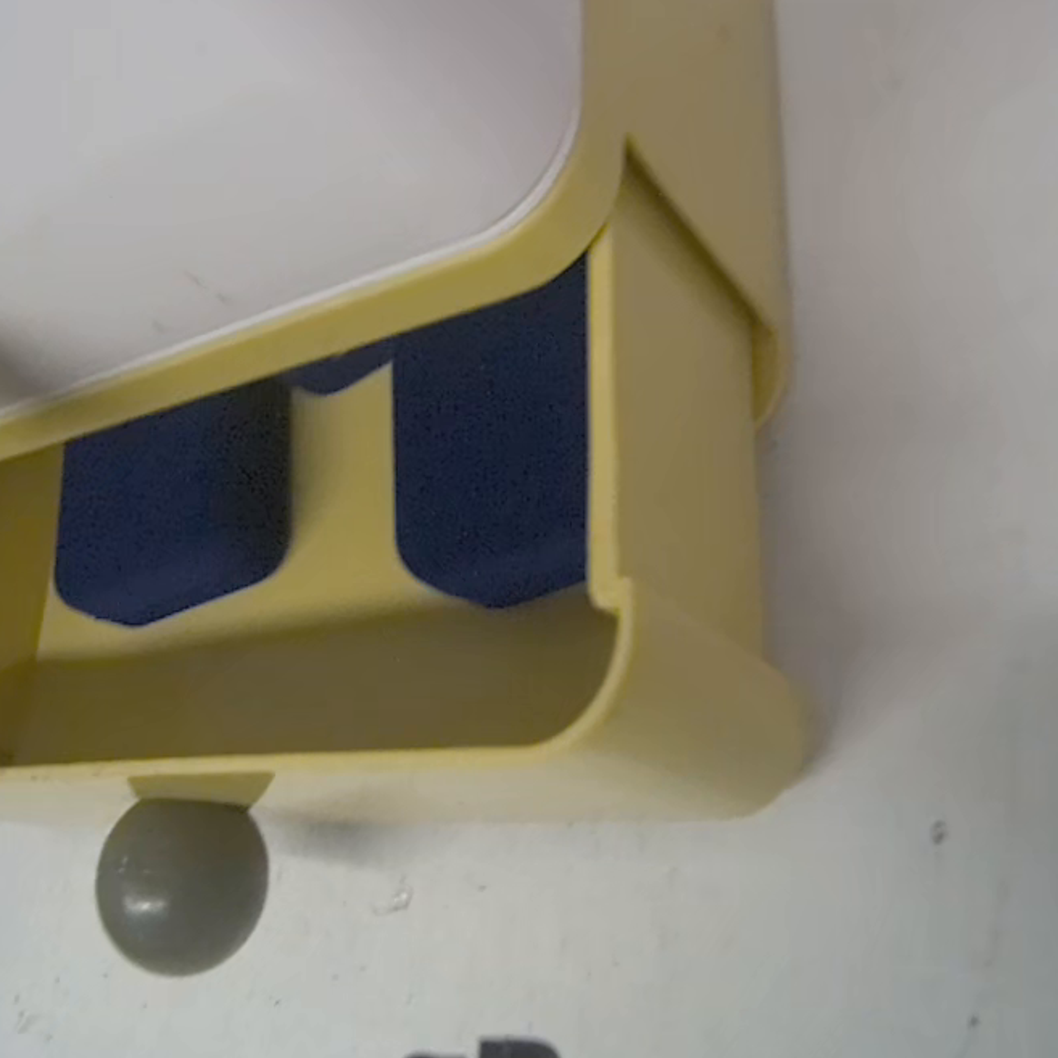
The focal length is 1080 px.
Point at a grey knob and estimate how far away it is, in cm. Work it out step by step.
Pixel: (182, 881)
Edge pixels: (96, 879), (264, 897)
Apparent size = √((264 − 96)² + (897 − 879)²) = 169 px
Actual size ≈ 2.8 cm
Depth = focal length × actual size ÷ apparent size = 1080 × 2.8 ÷ 169 = 17.9 cm
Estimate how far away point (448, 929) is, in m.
0.185
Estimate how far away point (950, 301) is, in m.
0.167
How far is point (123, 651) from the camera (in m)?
0.248
